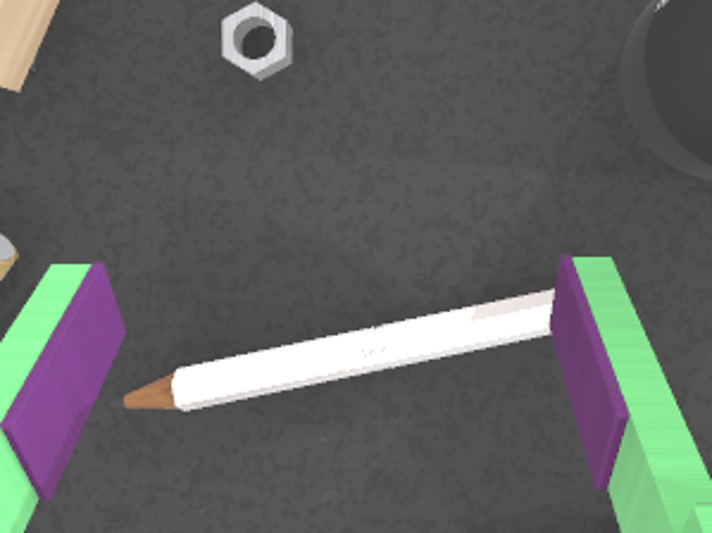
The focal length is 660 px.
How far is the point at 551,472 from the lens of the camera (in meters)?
0.139

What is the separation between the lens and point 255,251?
141 millimetres

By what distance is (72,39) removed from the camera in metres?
0.140

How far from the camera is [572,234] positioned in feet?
0.439

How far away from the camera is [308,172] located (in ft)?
0.453

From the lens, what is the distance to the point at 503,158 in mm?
134

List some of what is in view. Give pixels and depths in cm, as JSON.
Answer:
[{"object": "pencil", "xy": [348, 355], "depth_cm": 13.2}, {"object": "nut", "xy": [239, 32], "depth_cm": 13.3}]

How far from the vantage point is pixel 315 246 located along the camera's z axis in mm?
139
